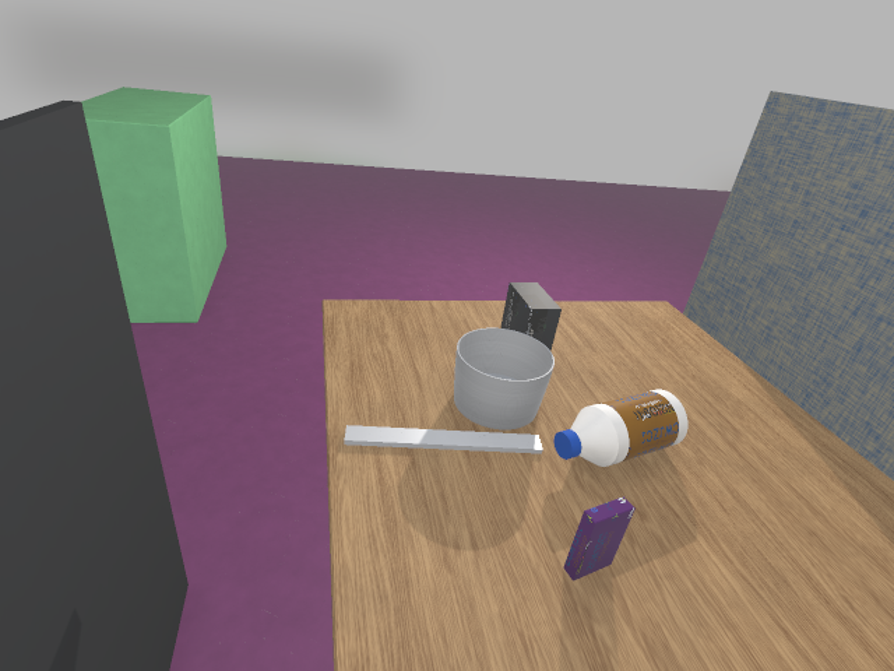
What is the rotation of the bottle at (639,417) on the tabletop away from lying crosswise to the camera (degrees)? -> 26°
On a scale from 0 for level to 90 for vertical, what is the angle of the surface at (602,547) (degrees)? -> 90°
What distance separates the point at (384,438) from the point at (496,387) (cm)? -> 13.8 cm
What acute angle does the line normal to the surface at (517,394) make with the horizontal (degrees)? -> 3°
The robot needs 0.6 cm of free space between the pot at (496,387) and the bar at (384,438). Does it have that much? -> yes
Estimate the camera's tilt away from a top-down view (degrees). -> 60°
